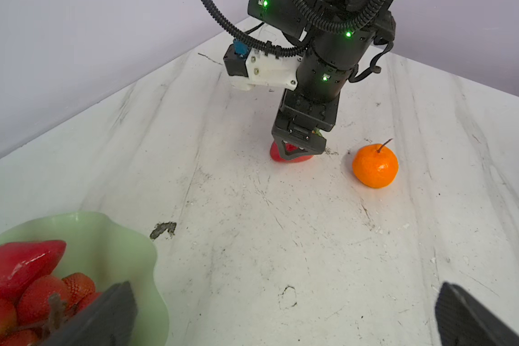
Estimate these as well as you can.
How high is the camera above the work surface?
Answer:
0.351 m
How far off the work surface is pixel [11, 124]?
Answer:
0.018 m
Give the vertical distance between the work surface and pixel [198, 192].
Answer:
0.000 m
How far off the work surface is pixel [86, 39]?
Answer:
0.089 m
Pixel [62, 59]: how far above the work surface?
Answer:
0.075 m
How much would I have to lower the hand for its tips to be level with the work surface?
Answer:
0.249 m
